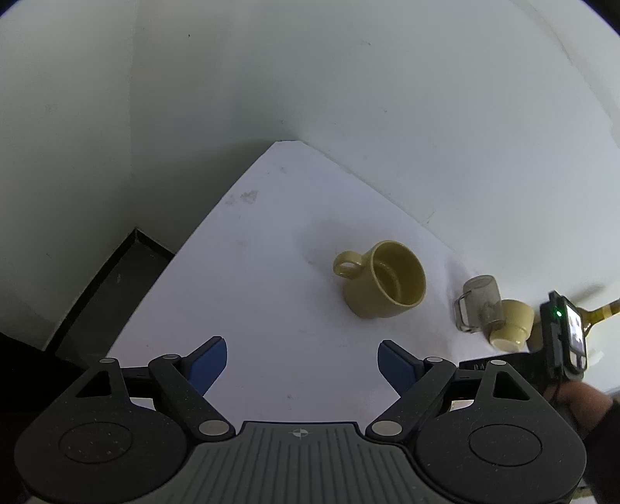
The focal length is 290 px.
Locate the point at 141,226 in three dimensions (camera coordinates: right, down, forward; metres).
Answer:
(-0.641, -0.156, 0.985)

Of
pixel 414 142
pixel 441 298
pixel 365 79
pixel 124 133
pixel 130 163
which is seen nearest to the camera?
pixel 365 79

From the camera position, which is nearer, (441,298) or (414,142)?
(414,142)

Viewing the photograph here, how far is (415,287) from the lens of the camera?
1.225 ft

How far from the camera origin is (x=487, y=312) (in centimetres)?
43.8

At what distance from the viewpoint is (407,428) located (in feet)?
0.19

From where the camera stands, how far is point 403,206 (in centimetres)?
53.4

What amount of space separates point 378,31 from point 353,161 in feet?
0.81

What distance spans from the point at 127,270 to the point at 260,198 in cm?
78.0

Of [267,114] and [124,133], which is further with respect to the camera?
[124,133]

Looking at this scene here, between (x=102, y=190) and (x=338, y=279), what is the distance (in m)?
0.67

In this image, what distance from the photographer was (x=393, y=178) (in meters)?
0.50

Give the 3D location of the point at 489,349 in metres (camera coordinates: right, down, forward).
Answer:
(0.374, 0.171, 0.491)

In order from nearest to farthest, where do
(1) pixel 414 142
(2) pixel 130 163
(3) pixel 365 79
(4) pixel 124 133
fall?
(3) pixel 365 79 < (1) pixel 414 142 < (4) pixel 124 133 < (2) pixel 130 163

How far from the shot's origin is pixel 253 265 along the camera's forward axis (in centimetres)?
36.4

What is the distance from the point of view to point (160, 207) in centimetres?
84.6

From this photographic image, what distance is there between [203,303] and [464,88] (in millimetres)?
461

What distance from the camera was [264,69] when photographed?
41.5 cm

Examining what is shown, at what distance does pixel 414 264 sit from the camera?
0.38 metres

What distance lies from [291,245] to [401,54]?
32.9 cm

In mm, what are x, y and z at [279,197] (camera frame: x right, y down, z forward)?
(-41, -105, 431)

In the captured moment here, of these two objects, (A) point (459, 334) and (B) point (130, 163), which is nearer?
(A) point (459, 334)

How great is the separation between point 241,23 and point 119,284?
911mm
